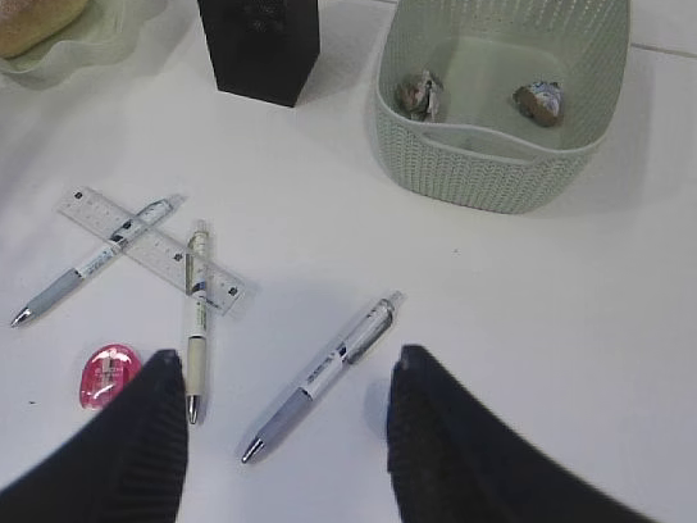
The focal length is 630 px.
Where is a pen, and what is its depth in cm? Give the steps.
Position in the image: (354, 346)
Endpoints: (241, 461), (402, 295)
Size in pixels = sqrt((402 - 241)**2 + (461 - 295)**2) = 231 px
Physical size ~ 15.2 cm
Depth = focal length * physical size / size in pixels = 630 * 15.2 / 231 = 41.5 cm
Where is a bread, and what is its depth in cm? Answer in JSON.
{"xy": [28, 0], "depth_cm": 54.8}
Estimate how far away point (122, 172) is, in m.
0.51
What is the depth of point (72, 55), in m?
0.55
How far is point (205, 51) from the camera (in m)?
0.57
